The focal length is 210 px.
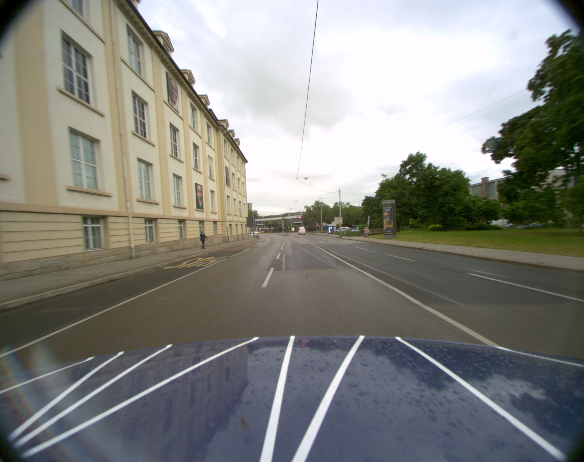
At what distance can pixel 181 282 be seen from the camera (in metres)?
7.37

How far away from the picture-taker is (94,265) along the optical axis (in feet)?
36.1

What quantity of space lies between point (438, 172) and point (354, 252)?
27.1 m

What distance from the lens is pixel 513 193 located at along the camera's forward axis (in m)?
22.5

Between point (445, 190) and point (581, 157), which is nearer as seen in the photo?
point (581, 157)

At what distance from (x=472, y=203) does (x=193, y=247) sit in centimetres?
4298

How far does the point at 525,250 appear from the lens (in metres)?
10.5

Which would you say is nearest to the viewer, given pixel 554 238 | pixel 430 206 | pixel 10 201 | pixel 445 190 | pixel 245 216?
pixel 10 201

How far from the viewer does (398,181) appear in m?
35.4

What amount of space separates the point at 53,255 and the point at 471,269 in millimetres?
17492

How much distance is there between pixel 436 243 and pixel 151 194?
23.1 meters

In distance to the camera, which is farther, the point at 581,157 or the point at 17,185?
the point at 581,157

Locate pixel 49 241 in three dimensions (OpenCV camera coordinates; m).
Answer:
(-10.78, 0.34, 9.09)

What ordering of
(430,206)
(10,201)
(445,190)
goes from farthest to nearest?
(430,206) → (445,190) → (10,201)

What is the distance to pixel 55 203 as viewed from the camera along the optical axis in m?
9.38

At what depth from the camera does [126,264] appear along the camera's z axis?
12.0m

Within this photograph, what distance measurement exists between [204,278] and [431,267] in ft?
29.6

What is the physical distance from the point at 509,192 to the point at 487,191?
75217 mm

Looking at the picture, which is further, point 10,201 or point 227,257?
point 227,257

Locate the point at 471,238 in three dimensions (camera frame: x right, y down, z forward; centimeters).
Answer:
(1407, 43, 1613)

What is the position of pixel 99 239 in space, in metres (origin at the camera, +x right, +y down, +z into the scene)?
(-11.18, 0.35, 11.83)

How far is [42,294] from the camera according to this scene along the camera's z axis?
6.20m

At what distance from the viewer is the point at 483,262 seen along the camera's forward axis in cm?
941
